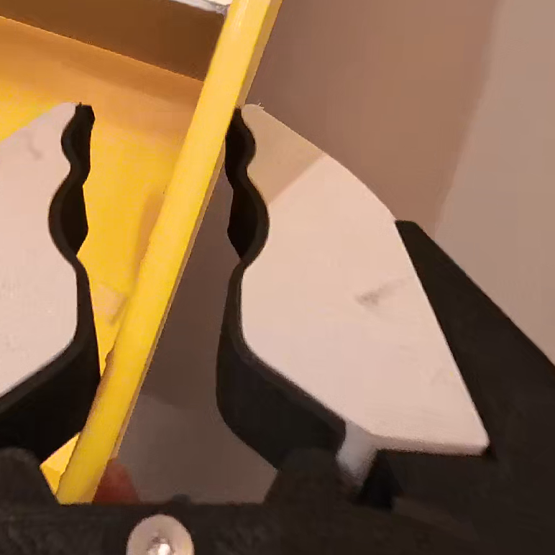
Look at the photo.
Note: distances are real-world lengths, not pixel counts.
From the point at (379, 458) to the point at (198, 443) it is 0.18 metres.
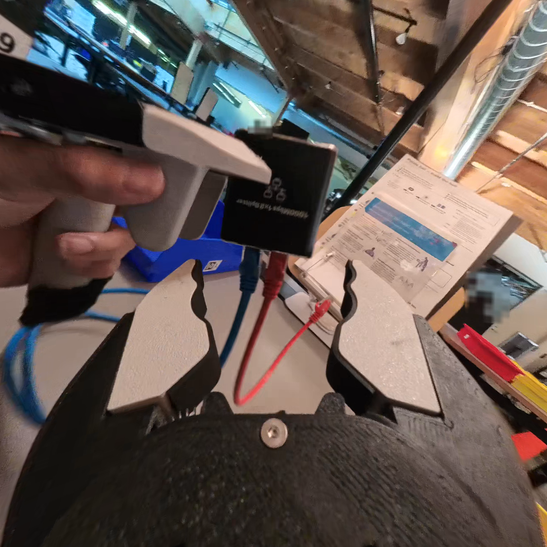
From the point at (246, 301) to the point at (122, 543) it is 0.11 metres.
